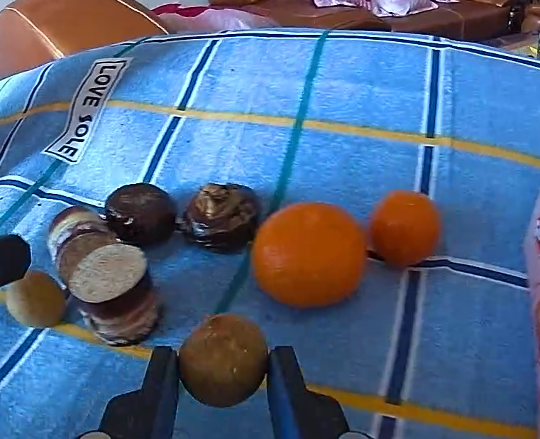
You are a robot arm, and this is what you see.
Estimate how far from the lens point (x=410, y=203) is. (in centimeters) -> The camera is 18.6 cm from point (x=410, y=203).
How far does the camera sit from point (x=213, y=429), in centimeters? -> That's 13.9 cm.
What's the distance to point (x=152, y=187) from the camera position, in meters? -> It's roughly 0.227 m from the lens.
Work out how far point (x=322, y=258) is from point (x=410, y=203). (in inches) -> Approximately 2.0 in.
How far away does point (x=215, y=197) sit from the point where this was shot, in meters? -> Roughly 0.208 m from the viewpoint.
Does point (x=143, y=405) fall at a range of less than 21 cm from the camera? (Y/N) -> Y
